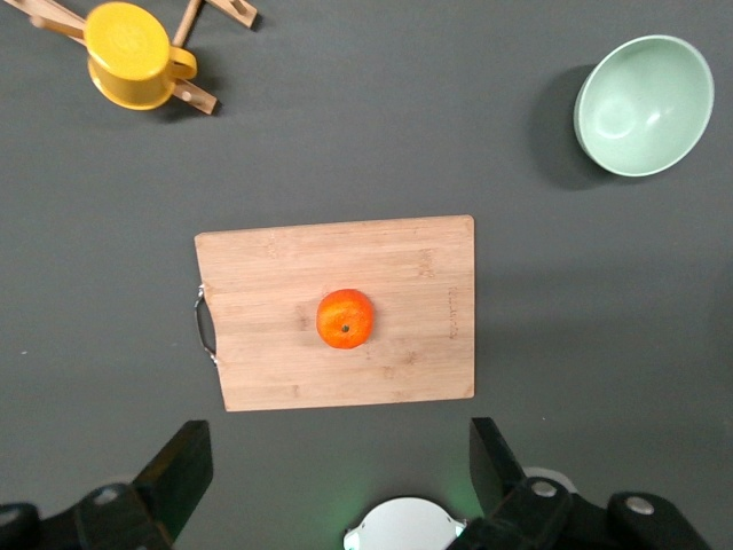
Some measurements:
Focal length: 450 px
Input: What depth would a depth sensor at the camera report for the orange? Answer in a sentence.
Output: Its depth is about 497 mm.
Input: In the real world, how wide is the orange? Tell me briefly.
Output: Something like 65 mm.
